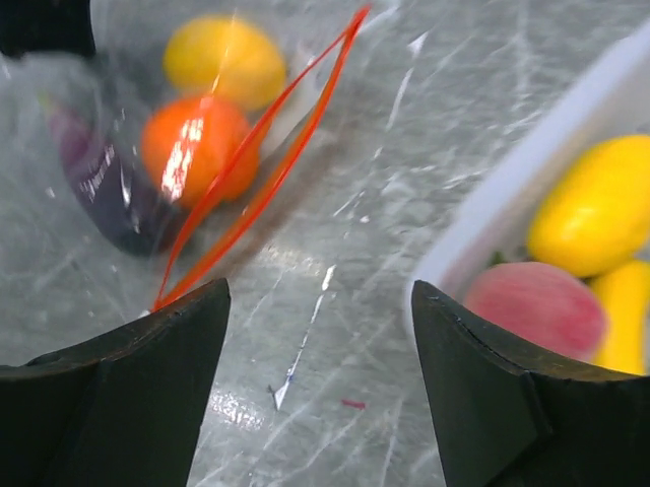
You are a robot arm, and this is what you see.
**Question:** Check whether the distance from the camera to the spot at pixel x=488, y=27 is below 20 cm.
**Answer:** no

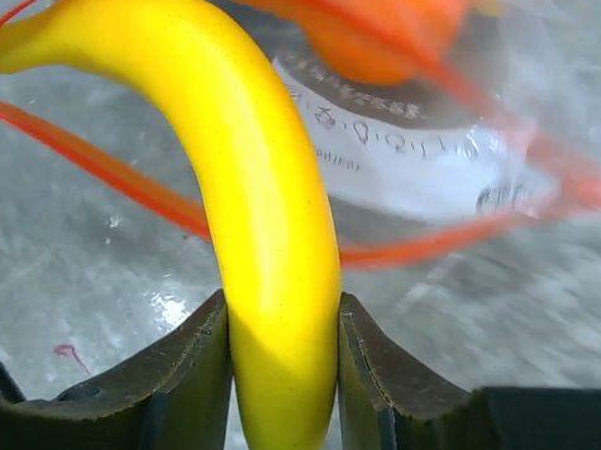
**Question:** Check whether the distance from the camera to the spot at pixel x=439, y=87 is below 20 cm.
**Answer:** no

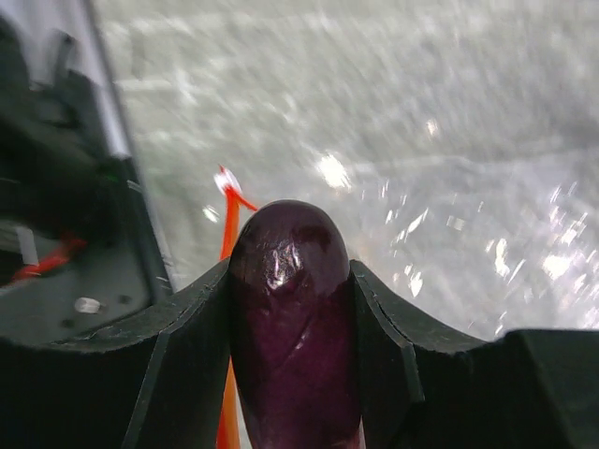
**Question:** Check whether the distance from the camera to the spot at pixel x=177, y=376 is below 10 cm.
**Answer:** yes

